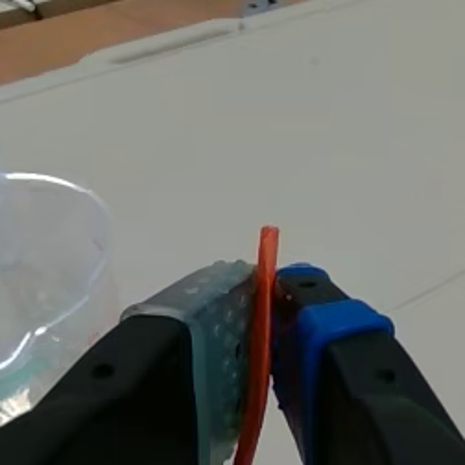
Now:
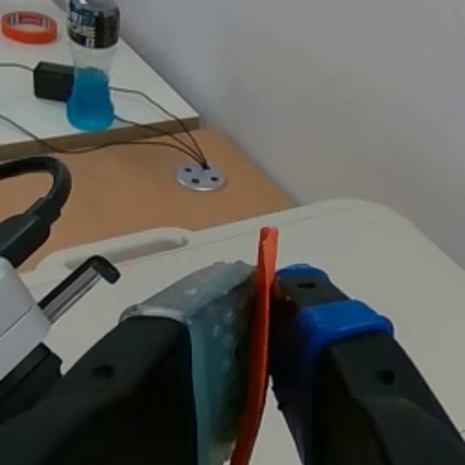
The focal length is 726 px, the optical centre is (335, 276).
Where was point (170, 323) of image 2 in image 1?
on the gripper
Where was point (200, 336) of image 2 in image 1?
on the gripper
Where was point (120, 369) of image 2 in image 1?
on the gripper
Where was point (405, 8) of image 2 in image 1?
out of view
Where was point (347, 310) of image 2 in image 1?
on the gripper
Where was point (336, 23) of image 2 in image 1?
out of view
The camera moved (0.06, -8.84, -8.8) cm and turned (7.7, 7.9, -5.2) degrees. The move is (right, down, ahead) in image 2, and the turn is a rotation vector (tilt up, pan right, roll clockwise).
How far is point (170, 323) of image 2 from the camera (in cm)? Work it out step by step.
In image 1: it moves with the camera, so can't triangulate
Depth by eye ≈ 9.9 cm
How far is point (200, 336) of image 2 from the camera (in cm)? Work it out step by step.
In image 1: it moves with the camera, so can't triangulate
Depth by eye ≈ 10.4 cm
